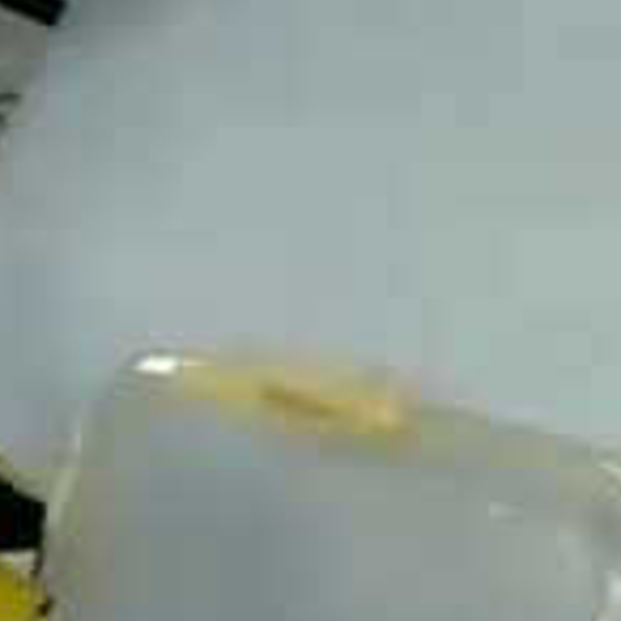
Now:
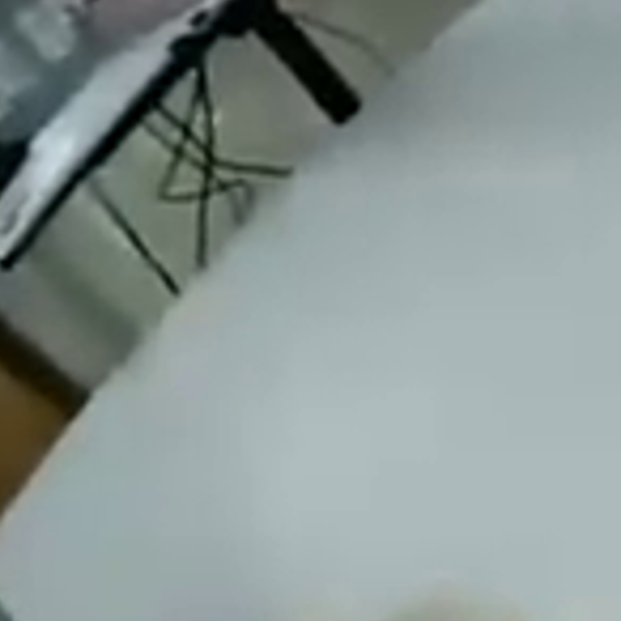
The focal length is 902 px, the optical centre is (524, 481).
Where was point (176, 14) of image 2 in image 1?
out of view
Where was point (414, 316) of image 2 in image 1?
[135, 164]
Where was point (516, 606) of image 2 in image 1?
[254, 358]
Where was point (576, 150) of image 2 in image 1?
out of view
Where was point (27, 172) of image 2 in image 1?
out of view
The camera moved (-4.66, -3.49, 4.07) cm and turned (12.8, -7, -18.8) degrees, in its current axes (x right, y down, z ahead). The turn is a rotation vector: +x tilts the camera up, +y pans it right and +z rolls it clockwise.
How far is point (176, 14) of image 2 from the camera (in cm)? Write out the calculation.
Match in image 1: out of view, so can't triangulate
Depth by eye ≈ 61.3 cm
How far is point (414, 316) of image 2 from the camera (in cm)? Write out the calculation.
Match in image 1: (135, 164)
Lens distortion: too large to triangulate
Depth by eye ≈ 41.6 cm
